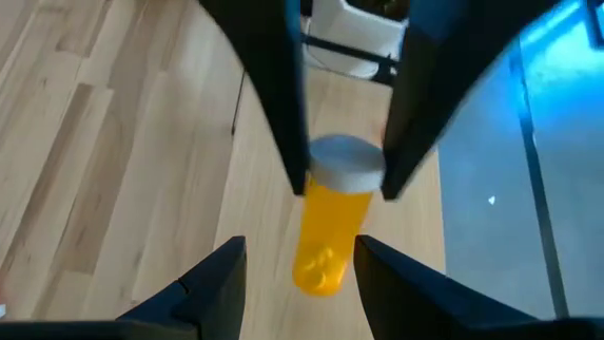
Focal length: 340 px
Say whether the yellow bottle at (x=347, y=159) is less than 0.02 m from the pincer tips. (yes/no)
No
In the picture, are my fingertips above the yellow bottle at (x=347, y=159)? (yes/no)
No
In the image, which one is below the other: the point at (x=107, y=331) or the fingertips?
The point at (x=107, y=331)
